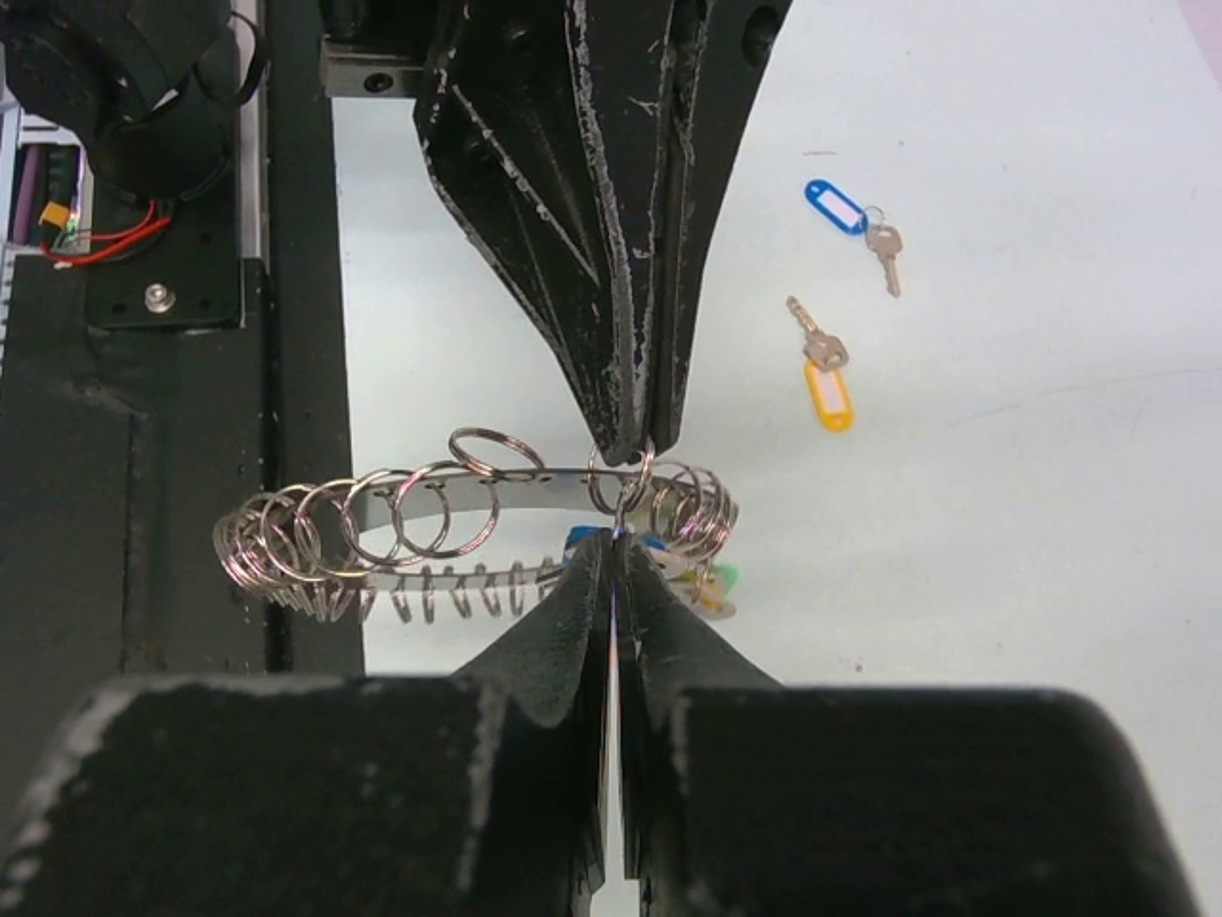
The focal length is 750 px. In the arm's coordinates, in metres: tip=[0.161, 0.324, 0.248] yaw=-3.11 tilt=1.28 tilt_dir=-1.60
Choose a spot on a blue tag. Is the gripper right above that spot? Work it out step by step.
Blue tag: at (825, 195)
Spot straight below the gripper: (528, 677)
Error right in the picture ≈ 0.181 m
Error up in the picture ≈ 0.307 m
Picture right, in the arm's axes = (cos(yaw), sin(yaw)) = (cos(-3.11), sin(-3.11)) = (-1.000, -0.032)
Picture up, in the arm's axes = (-sin(yaw), cos(yaw)) = (0.032, -1.000)
Move = error right · picture right + error up · picture up = 0.181 · (-1.000, -0.032) + 0.307 · (0.032, -1.000) = (-0.171, -0.313) m
Target = tip + move = (0.161, 0.324) + (-0.171, -0.313) = (-0.010, 0.011) m
Length of the move = √((-0.171)² + (-0.313)²) = 0.357 m
Lined up (within 0.02 m)? 0.357 ≥ 0.02, so no
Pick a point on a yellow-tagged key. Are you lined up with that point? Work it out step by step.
Yellow-tagged key: at (829, 390)
Spot straight below the gripper: (528, 677)
Error right in the picture ≈ 0.170 m
Error up in the picture ≈ 0.167 m
Picture right, in the arm's axes = (cos(yaw), sin(yaw)) = (cos(-3.11), sin(-3.11)) = (-1.000, -0.032)
Picture up, in the arm's axes = (-sin(yaw), cos(yaw)) = (0.032, -1.000)
Move = error right · picture right + error up · picture up = 0.170 · (-1.000, -0.032) + 0.167 · (0.032, -1.000) = (-0.165, -0.172) m
Target = tip + move = (0.161, 0.324) + (-0.165, -0.172) = (-0.004, 0.152) m
Length of the move = √((-0.165)² + (-0.172)²) = 0.238 m
Lined up (within 0.02 m)? 0.238 ≥ 0.02, so no
